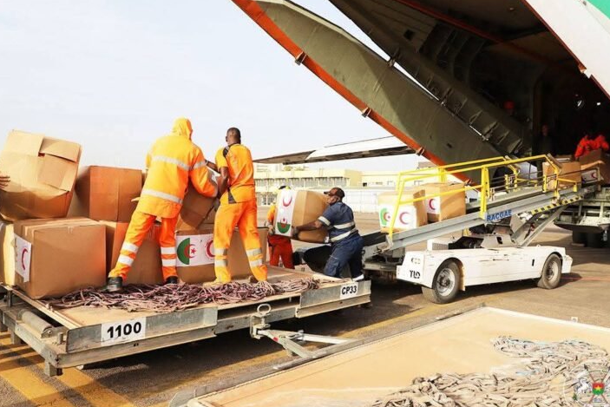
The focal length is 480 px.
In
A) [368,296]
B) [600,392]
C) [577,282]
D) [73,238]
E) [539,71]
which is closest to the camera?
[600,392]

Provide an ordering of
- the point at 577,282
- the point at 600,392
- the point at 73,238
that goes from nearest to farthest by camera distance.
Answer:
the point at 600,392, the point at 73,238, the point at 577,282

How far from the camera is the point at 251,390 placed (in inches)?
93.5

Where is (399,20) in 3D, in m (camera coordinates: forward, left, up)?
(9.84, -1.94, 3.75)

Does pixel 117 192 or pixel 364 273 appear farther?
pixel 364 273

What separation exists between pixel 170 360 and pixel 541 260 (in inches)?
265

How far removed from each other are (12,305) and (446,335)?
3836 millimetres

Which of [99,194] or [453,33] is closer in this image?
[99,194]

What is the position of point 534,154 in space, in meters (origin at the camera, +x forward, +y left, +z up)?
(11.53, -5.52, 1.17)

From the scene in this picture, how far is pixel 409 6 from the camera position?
31.1 ft

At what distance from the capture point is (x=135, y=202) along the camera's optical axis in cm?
503

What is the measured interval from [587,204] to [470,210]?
3833mm

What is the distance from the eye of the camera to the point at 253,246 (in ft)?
17.6

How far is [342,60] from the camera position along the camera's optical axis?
9062 mm

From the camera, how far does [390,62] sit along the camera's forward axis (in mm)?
9539

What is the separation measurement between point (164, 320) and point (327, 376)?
1.75m

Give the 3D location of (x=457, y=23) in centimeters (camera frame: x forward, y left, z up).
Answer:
(1012, -322, 379)

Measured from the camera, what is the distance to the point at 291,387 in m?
2.46

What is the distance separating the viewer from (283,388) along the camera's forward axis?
2434 millimetres

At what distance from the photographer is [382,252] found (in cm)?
733

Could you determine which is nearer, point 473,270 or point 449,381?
point 449,381

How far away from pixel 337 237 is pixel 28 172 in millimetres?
3742

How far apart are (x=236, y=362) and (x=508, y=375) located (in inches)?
102
